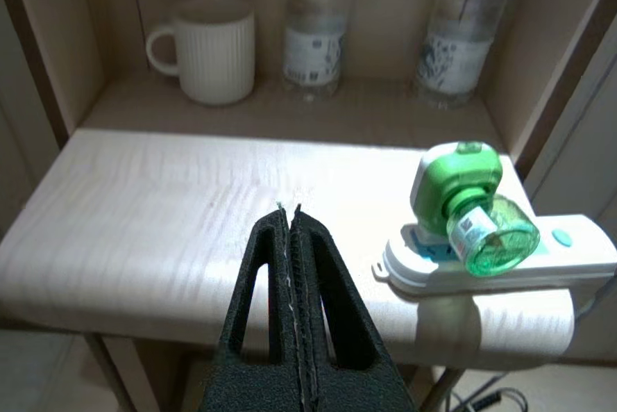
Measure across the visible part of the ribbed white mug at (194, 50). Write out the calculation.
Actual size ≈ 12.5 cm
Endpoints: (146, 50), (254, 50)
Size in the image = 254 − 146 = 108 px
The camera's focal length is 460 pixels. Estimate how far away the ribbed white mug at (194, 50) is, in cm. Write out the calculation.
Depth = focal length × actual size ÷ size in the image = 460 × 12.5 ÷ 108 = 53.2 cm
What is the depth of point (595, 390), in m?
1.058
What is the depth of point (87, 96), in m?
0.523
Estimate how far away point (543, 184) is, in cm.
73.7
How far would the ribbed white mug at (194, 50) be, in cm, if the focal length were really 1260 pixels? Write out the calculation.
Depth = focal length × actual size ÷ size in the image = 1260 × 12.5 ÷ 108 = 145.8 cm
